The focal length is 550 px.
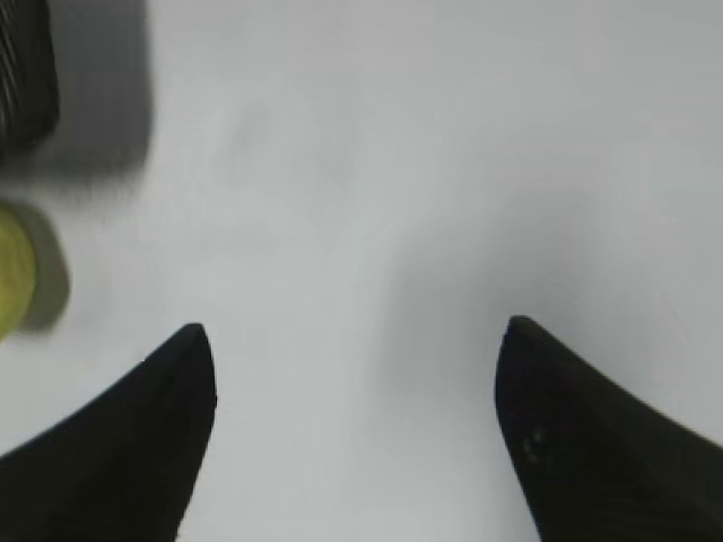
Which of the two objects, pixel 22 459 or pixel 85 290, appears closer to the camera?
pixel 22 459

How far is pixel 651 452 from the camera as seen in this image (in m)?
0.072

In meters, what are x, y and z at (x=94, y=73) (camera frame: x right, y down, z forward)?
(-0.138, -0.091, 0.287)

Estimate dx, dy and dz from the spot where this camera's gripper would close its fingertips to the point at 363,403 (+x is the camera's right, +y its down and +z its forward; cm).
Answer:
(0.1, 5.8, 18.2)

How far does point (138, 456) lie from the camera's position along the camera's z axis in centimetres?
8.4

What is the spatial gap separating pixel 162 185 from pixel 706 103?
278 millimetres

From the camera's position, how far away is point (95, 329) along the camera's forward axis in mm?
289

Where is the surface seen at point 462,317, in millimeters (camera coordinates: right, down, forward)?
(52, 36, 294)

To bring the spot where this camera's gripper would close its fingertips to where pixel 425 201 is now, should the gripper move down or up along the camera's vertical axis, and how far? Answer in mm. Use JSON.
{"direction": "up", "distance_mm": 50}

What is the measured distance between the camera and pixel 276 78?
11.12 inches

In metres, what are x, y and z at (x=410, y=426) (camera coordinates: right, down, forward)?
(0.026, 0.097, 0.307)

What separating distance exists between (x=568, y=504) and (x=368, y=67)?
240 millimetres

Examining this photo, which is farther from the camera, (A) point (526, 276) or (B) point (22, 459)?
(A) point (526, 276)

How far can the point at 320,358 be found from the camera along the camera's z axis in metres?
0.297

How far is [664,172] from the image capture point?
28.4 centimetres

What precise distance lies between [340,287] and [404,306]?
0.116ft

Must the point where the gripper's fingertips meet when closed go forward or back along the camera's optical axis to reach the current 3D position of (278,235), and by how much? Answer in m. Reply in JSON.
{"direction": "forward", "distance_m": 0.162}

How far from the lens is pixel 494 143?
280 mm

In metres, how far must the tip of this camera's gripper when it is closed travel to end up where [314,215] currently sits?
0.168

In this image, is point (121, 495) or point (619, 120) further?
point (619, 120)

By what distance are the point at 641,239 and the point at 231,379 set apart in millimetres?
228

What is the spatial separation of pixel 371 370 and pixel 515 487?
10.5cm

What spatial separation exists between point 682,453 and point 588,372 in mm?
24

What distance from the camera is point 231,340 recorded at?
293mm

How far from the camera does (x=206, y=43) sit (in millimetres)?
285
